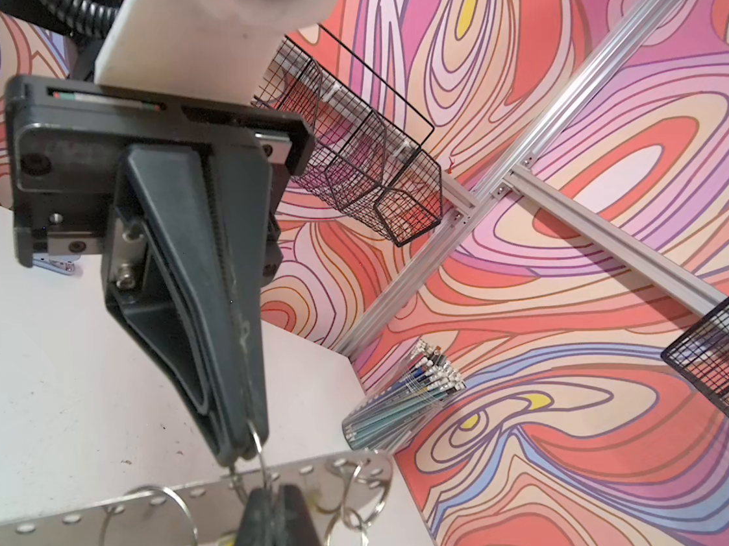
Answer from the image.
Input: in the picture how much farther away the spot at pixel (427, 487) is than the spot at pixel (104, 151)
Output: ~64.4 cm.
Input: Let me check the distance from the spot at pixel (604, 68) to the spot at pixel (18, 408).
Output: ~95.6 cm.
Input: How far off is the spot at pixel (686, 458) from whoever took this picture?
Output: ~59.2 cm.
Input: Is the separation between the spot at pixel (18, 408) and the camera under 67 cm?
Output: Yep.
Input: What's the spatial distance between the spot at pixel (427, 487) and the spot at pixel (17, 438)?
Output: ~61.1 cm.
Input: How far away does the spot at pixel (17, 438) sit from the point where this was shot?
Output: ~32.6 cm.
